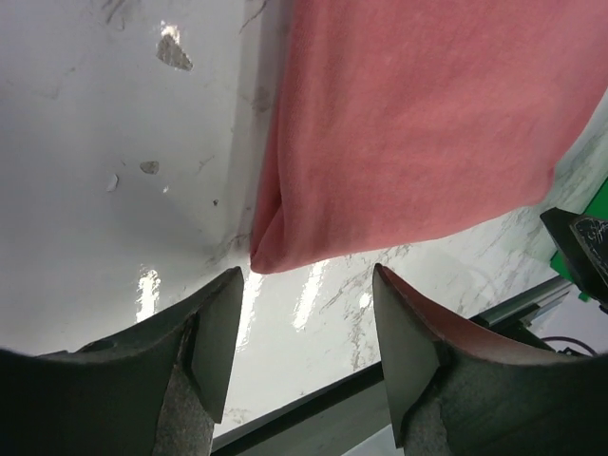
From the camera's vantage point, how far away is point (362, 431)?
0.402 meters

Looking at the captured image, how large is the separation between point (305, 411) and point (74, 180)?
25.5 centimetres

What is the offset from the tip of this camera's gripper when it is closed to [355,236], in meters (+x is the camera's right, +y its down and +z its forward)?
(0.022, -0.016, 0.012)

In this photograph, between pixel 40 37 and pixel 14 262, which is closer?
pixel 40 37

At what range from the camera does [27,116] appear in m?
0.090

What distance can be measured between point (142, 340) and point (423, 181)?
138mm

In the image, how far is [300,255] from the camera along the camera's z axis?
15.0cm

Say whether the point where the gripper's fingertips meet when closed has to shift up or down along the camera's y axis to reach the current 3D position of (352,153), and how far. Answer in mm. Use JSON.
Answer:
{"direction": "up", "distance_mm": 47}

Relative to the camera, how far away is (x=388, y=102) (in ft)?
0.446

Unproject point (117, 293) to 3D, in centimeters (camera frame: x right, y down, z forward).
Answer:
(-6.9, 2.3, 13.3)

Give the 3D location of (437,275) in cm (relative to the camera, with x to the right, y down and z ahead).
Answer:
(10.2, 3.7, 29.7)

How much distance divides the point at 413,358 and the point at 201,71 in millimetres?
99

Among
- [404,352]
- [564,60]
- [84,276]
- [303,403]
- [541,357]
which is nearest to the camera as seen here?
[541,357]

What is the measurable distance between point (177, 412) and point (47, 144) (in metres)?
0.075

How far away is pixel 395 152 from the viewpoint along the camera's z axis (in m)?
0.153

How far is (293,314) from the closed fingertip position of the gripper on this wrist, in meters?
0.064

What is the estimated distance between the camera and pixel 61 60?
0.088 m

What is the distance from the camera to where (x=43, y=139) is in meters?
0.095

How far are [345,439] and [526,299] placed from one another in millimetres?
346

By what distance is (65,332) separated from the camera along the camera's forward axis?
129 millimetres

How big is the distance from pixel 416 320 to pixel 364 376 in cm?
26.2

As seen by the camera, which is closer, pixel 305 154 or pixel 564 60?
pixel 305 154

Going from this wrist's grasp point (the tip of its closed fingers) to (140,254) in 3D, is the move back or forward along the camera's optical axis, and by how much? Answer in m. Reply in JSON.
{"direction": "back", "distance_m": 0.020}

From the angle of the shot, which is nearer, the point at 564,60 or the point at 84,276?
the point at 84,276

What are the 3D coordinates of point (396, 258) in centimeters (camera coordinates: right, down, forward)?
(5.6, 1.9, 24.1)

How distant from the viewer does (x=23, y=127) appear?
91 mm

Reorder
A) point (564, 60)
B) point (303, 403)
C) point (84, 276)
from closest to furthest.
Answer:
point (84, 276), point (564, 60), point (303, 403)
